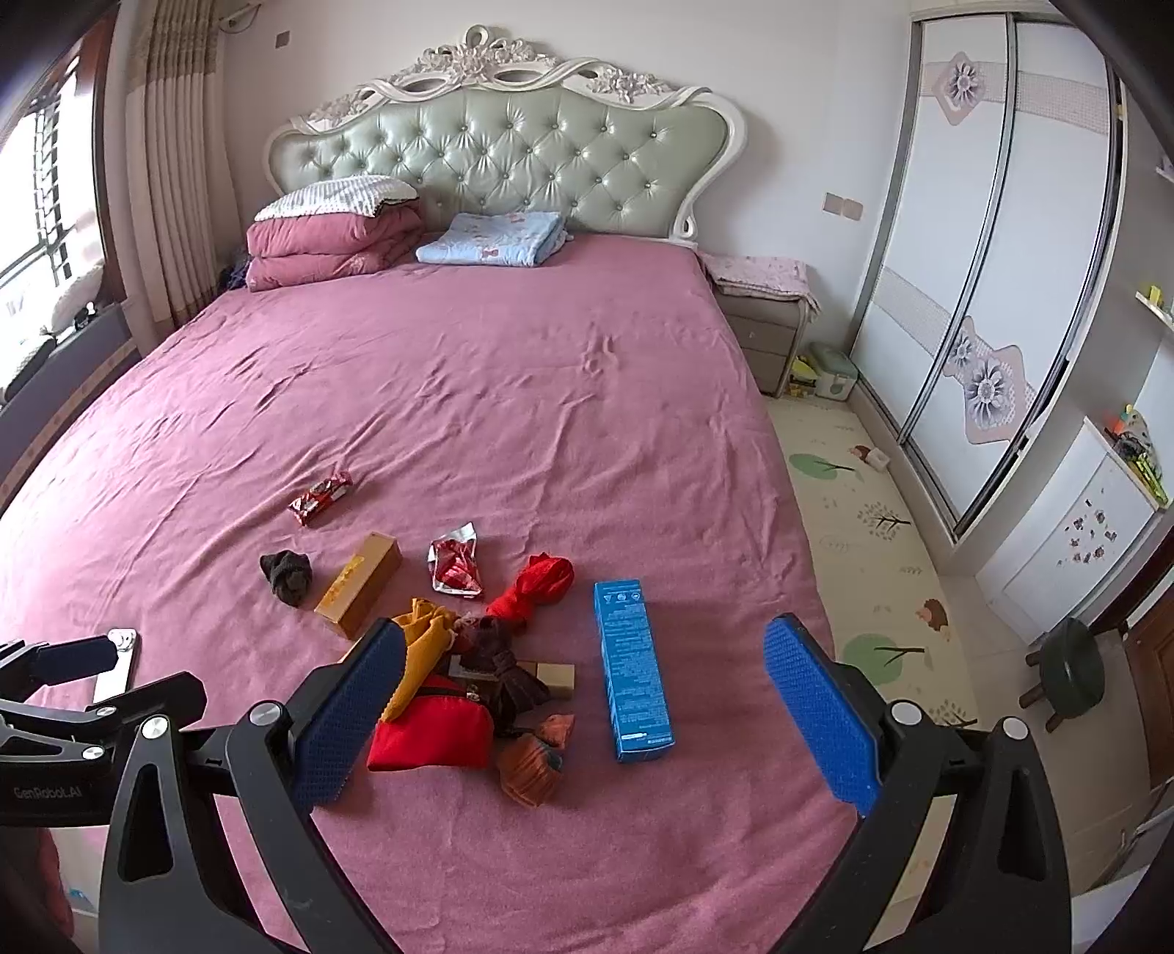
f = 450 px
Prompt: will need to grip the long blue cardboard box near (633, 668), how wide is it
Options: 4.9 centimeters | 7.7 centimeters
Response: 4.9 centimeters

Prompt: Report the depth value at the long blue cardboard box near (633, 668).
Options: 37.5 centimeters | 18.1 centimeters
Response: 37.5 centimeters

